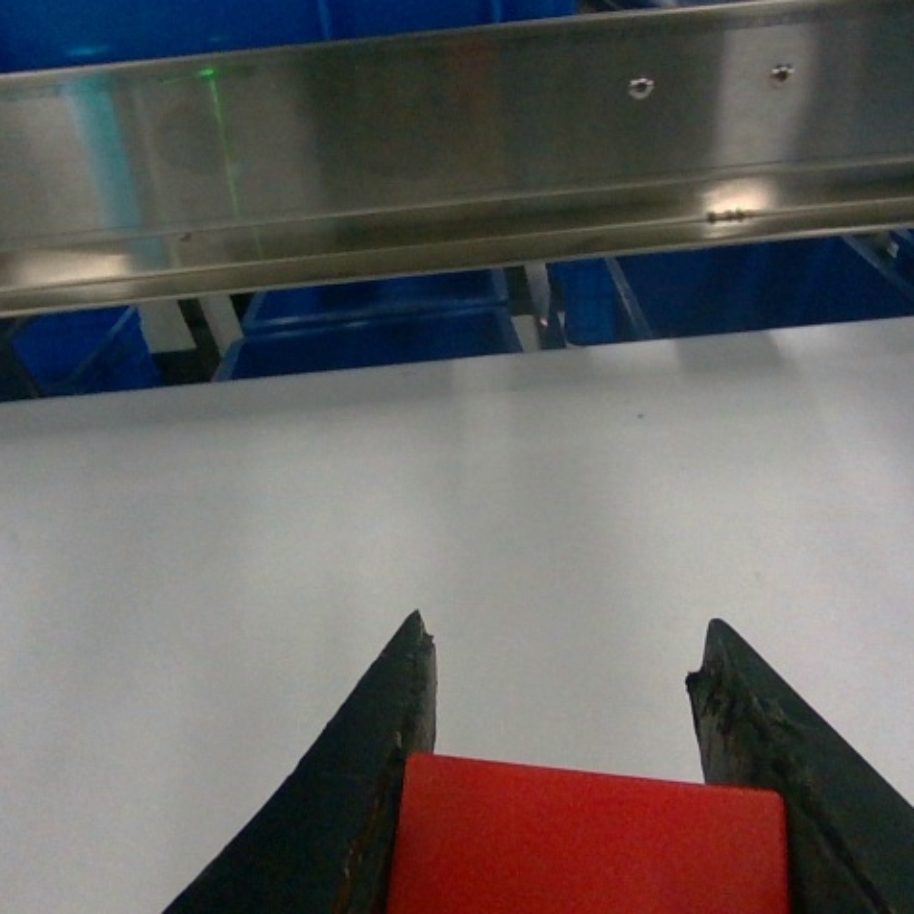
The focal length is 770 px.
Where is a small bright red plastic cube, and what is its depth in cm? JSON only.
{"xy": [590, 840], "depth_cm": 6.5}
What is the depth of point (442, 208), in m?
0.352
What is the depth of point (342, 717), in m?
0.076
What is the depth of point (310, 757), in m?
0.070
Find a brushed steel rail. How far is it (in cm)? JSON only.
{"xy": [442, 156], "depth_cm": 31.6}
